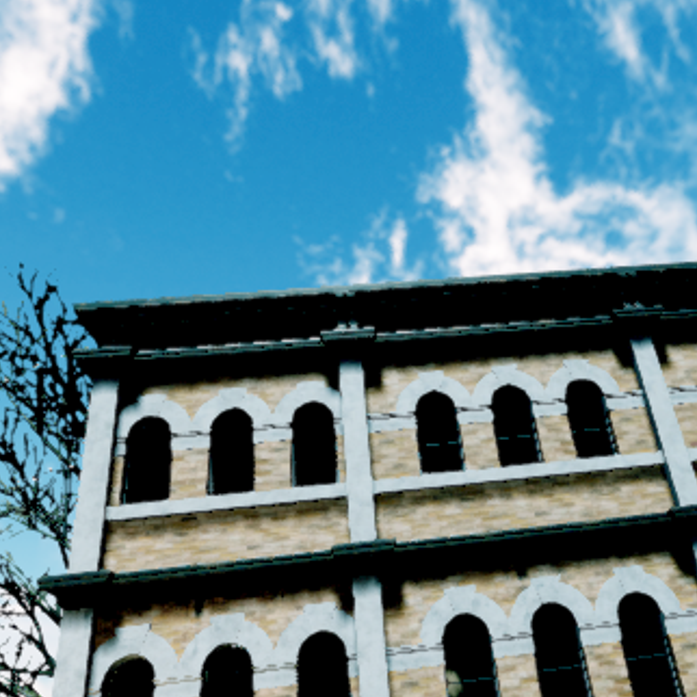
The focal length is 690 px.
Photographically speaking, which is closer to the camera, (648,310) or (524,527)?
(524,527)

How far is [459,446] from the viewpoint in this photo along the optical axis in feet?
28.2

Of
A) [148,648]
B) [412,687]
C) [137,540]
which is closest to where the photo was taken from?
[412,687]

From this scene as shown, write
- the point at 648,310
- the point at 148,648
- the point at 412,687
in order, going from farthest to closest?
the point at 648,310 > the point at 148,648 > the point at 412,687

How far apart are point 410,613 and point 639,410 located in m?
3.90

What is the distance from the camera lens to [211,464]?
344 inches

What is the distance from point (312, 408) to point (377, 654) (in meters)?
3.21

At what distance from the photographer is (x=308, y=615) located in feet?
24.6

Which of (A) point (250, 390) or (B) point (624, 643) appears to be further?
(A) point (250, 390)

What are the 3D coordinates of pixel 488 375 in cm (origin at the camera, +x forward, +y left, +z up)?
(893, -185, -38)

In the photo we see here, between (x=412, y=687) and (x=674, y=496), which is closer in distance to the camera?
(x=412, y=687)

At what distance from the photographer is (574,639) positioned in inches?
286

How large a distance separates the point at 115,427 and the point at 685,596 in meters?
6.99

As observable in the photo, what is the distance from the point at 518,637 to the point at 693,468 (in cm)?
308

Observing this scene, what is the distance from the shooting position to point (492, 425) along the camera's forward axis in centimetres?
856

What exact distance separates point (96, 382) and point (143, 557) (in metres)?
2.34

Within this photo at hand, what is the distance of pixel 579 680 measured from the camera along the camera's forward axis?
7.03 m

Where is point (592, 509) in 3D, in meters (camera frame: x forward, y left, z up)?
(7.86, -2.91, -1.95)

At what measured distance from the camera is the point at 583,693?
6.96m

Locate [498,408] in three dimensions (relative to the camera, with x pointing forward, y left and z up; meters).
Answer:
(8.88, -1.99, -0.80)

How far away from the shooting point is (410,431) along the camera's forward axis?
28.2 ft

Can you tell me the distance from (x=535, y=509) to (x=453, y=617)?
5.21 feet

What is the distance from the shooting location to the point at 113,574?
25.3ft
